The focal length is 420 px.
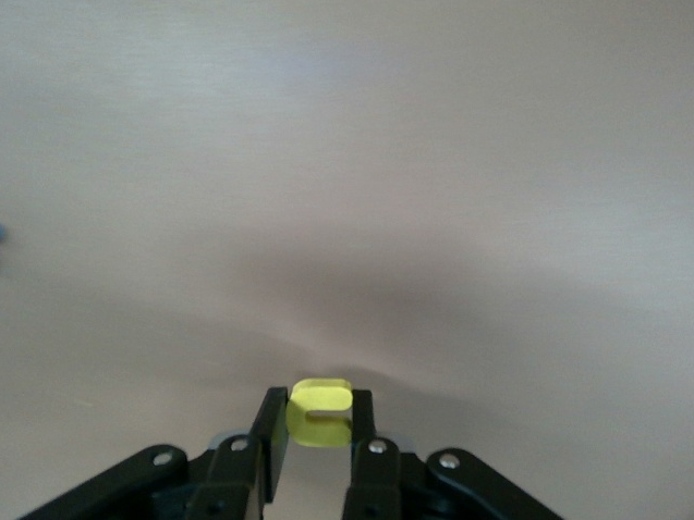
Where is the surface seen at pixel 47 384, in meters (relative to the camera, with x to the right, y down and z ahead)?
(-0.135, 0.056, 0.188)

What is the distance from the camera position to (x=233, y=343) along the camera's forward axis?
188mm

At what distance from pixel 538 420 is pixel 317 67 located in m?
0.190

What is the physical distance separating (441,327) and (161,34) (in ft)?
0.552

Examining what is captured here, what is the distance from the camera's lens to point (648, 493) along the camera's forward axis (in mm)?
211

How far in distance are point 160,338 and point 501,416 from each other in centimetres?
16.2

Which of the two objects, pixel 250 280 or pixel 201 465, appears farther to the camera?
pixel 250 280

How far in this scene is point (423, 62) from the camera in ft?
0.559

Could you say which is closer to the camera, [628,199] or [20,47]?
[20,47]

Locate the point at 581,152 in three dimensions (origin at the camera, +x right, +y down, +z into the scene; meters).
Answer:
(0.101, -0.046, 0.179)

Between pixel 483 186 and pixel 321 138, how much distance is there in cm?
7.1

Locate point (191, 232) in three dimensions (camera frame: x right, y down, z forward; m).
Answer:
(-0.066, -0.012, 0.178)

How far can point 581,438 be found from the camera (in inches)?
8.04

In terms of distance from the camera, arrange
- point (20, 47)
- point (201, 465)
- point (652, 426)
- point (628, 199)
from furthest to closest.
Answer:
point (652, 426) → point (628, 199) → point (20, 47) → point (201, 465)

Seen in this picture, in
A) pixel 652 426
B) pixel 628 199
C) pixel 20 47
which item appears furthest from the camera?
pixel 652 426

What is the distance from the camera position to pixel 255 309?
18.6cm

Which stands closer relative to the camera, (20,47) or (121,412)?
(20,47)

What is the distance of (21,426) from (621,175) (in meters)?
0.292

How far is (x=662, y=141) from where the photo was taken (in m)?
0.180

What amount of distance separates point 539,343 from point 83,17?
23.5 centimetres

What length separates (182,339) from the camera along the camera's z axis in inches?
7.35

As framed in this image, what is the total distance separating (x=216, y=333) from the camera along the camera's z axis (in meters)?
0.187

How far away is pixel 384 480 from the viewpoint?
100 millimetres
